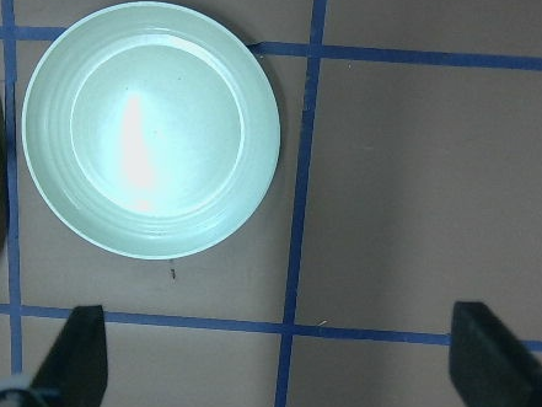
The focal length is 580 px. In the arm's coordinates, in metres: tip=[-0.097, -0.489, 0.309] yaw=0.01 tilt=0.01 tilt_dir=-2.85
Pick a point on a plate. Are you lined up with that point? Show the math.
Plate: pixel (150, 128)
Going straight down, the gripper lands at: (264, 147)
Offset right in the image ≈ -0.090 m
Offset up in the image ≈ 0.015 m
Image right, in the arm's axes = (cos(yaw), sin(yaw)) = (cos(0.01), sin(0.01)) = (1.000, 0.010)
Image up, in the arm's axes = (-sin(yaw), cos(yaw)) = (-0.010, 1.000)
Move = offset right * image right + offset up * image up = -0.090 * (1.000, 0.010) + 0.015 * (-0.010, 1.000) = (-0.090, 0.014) m
Target = tip + move = (-0.097, -0.489) + (-0.090, 0.014) = (-0.187, -0.475) m
Length of the move = sqrt((-0.090)^2 + 0.014^2) = 0.091 m
Lined up (within 0.02 m)? 0.091 >= 0.02, so no
